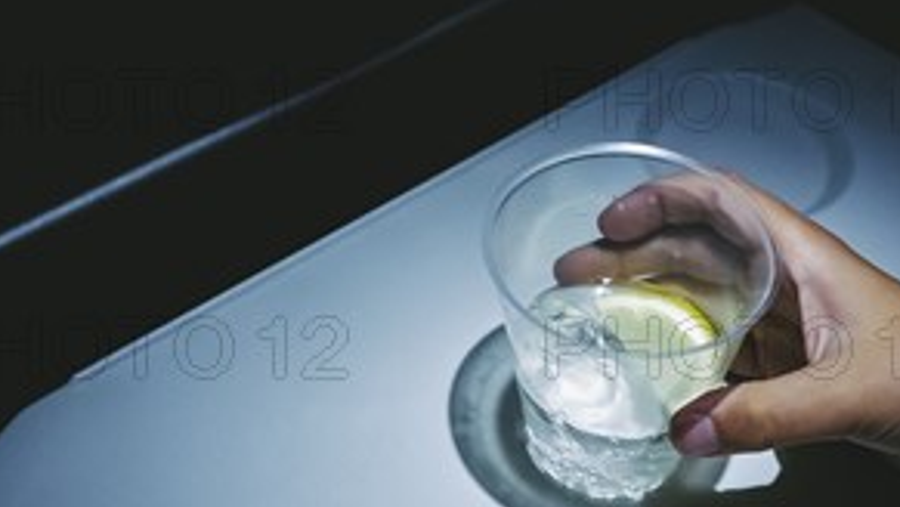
Question: Under 48 centimeters from the camera, the rim of glass? Answer yes or no.
Answer: no

Question: I'd like the distance from the camera to the lemon slice. Use centimeters. Number only.
Answer: 59.3

Question: At what distance from the camera does the spot at pixel x=576, y=239 appear, in centimeters? Number only.
Answer: 61.4

Question: Find the depth of the spot at pixel x=409, y=443. Use centimeters. Number only.
Answer: 58.7

